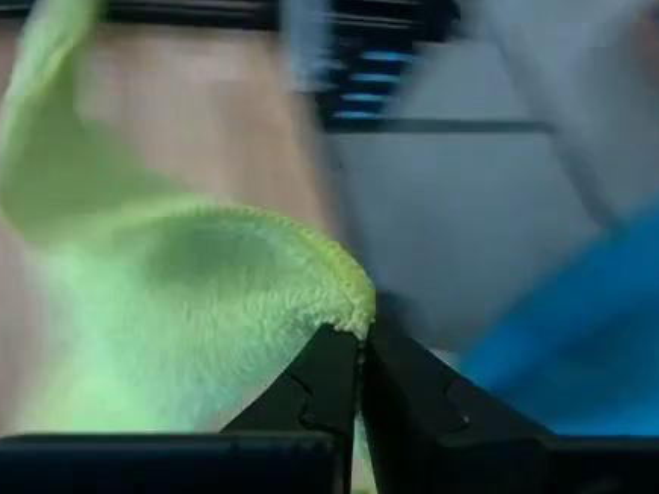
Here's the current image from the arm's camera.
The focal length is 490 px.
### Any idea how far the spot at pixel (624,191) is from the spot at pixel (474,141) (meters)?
Approximately 0.695 m.

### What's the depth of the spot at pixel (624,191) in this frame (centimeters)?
Approximately 206.8 cm.

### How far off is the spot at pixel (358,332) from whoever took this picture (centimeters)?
Approximately 9.5 cm.

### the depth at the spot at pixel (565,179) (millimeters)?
Approximately 1995 mm.

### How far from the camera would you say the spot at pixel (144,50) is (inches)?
Approximately 22.7 in.

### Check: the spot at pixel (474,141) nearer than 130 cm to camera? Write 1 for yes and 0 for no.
0

